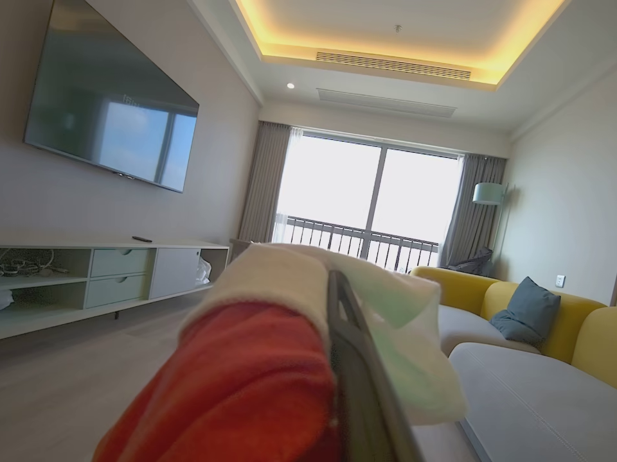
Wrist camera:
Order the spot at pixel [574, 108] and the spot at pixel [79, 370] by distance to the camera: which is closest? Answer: The spot at pixel [79, 370]
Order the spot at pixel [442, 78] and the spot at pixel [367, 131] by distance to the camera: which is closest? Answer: The spot at pixel [442, 78]
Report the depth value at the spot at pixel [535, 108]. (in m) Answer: 2.75 m
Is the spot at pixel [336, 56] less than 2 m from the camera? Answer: No
